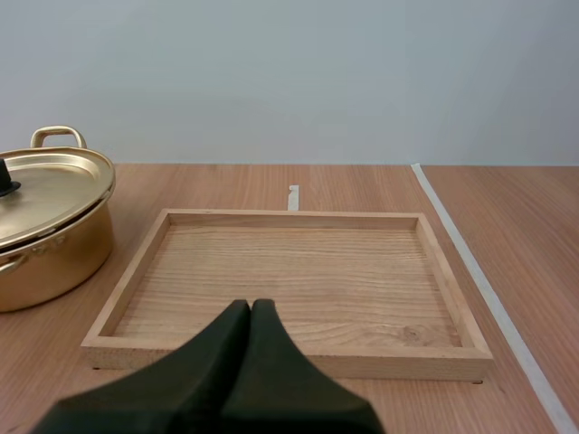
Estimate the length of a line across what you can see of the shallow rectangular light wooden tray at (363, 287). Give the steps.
Actual span ~ 25.7 cm
Edge pixels: (116, 287), (463, 298)
Span in pixels = sqrt((463 - 116)**2 + (298 - 287)**2) = 347 px
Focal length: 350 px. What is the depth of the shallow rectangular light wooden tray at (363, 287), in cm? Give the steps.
Depth = focal length * actual span / span in pixels = 350 * 25.7 / 347 = 25.9 cm
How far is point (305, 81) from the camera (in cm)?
41.7
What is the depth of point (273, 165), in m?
0.478
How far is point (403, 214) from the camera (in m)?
0.340
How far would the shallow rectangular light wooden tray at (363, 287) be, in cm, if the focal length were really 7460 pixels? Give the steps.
Depth = focal length * actual span / span in pixels = 7460 * 25.7 / 347 = 552.5 cm
